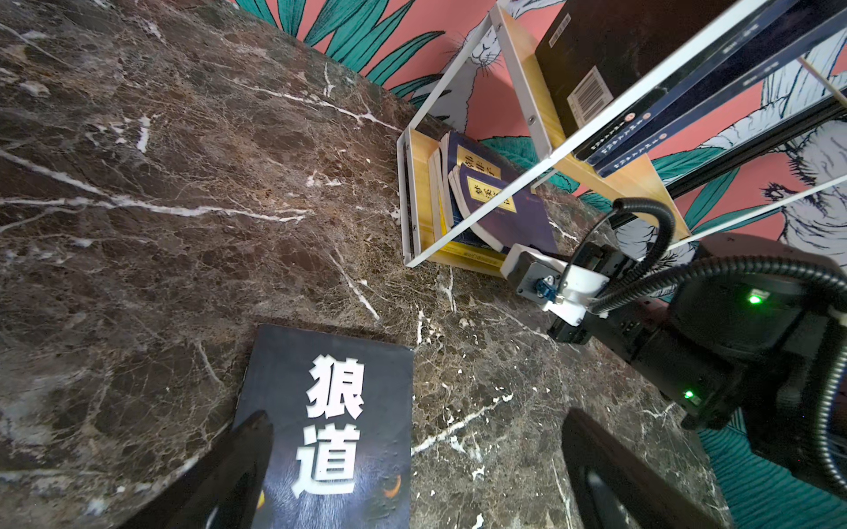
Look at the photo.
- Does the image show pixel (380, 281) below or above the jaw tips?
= Above
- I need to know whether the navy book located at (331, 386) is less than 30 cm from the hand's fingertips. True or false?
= True
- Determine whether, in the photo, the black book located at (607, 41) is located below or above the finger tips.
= Above
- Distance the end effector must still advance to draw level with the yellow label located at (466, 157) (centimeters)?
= 34.0
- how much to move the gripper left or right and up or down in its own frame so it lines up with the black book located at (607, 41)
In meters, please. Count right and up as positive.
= 0.153, 0.123
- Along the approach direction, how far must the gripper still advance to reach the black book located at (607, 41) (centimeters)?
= 21.1
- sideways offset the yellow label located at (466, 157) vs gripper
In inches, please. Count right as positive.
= 2.8
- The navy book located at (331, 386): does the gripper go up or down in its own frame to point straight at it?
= down
